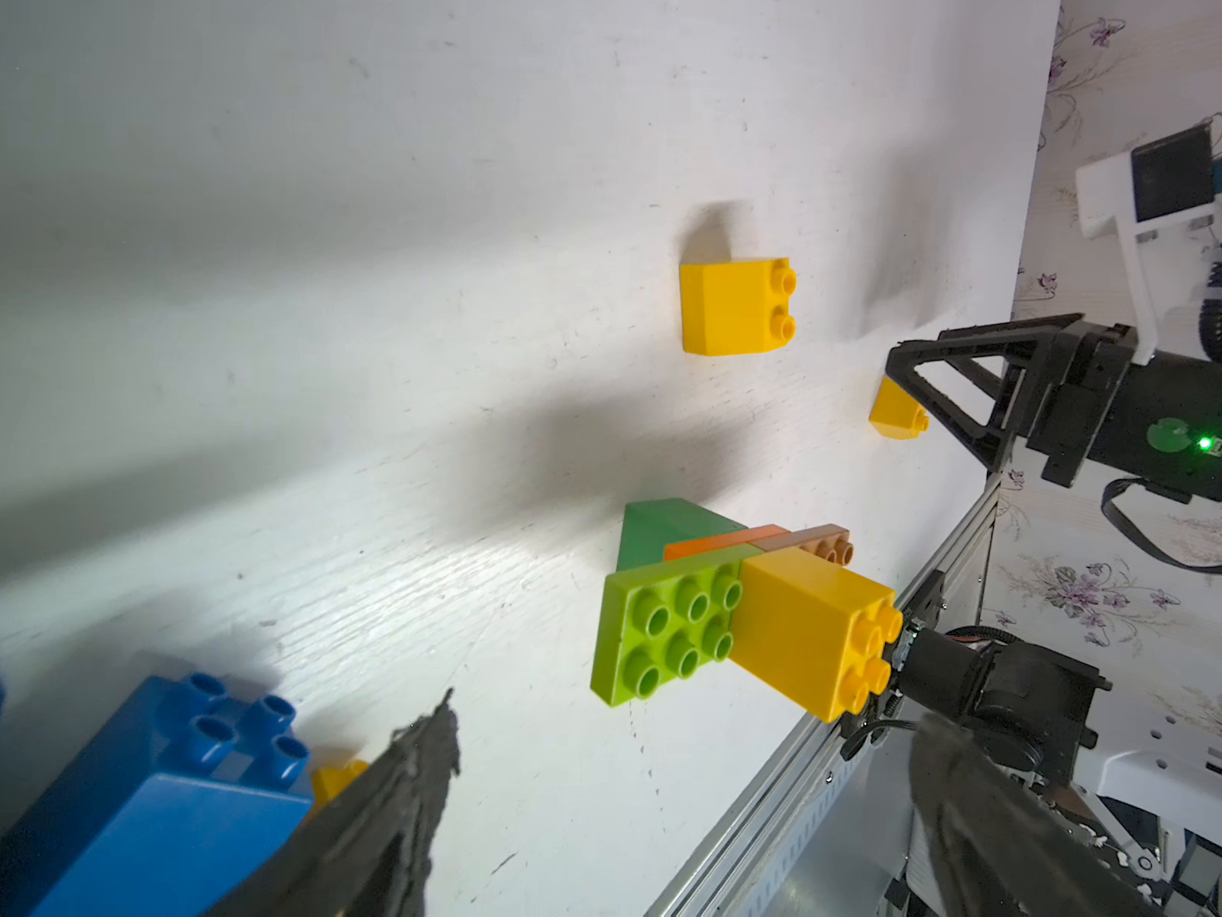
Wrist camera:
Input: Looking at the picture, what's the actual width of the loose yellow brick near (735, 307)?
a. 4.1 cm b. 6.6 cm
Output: a
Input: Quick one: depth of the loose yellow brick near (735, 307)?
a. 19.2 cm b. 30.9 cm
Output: a
